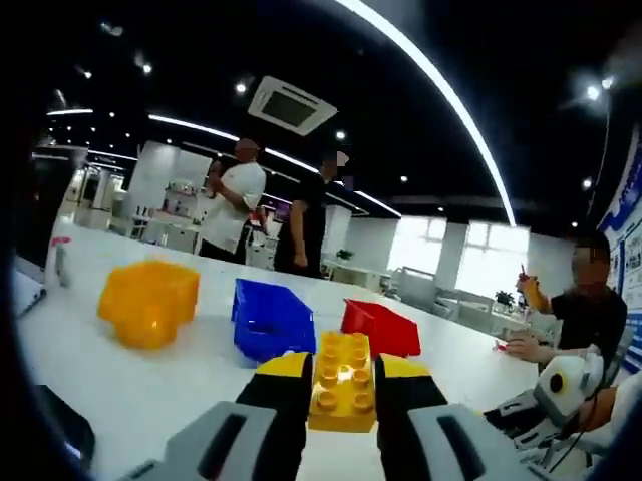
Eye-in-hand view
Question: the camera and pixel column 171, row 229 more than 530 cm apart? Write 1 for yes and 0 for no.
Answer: 0

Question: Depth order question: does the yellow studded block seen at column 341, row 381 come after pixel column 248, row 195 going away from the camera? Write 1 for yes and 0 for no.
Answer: 0

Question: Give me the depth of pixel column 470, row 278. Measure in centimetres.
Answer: It's about 388.1 cm away.

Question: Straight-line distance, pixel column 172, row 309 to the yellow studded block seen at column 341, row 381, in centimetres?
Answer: Just about 24.9 cm.

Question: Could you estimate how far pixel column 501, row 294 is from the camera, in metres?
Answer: The camera is 2.313 m from pixel column 501, row 294.

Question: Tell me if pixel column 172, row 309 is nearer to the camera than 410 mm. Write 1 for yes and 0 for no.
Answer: 1

